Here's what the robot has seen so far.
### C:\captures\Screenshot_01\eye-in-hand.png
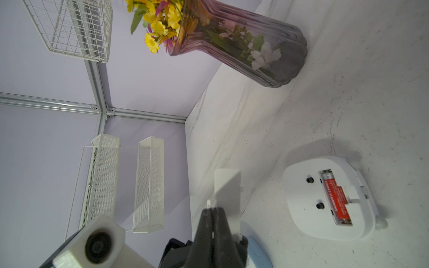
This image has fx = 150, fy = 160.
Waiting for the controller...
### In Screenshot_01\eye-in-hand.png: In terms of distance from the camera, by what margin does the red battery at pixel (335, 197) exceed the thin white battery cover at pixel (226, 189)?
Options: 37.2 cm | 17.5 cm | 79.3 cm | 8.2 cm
8.2 cm

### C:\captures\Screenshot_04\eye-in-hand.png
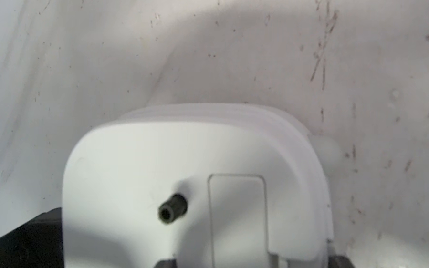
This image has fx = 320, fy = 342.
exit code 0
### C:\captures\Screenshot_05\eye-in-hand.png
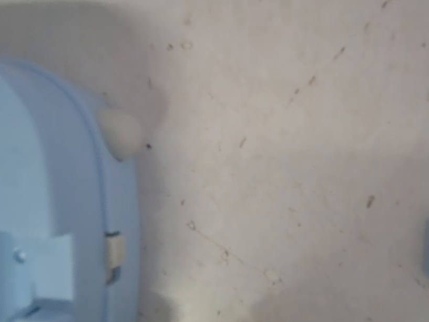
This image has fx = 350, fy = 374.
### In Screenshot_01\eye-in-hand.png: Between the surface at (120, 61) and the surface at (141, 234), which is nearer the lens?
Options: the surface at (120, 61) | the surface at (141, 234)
the surface at (120, 61)

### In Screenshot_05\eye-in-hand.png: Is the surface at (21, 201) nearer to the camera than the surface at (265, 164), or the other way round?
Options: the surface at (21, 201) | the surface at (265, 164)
the surface at (21, 201)

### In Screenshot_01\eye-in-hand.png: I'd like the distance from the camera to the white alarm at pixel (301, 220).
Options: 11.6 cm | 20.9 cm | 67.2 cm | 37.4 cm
20.9 cm

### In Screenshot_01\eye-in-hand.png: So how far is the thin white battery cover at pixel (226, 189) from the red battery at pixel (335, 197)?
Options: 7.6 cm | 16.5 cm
16.5 cm

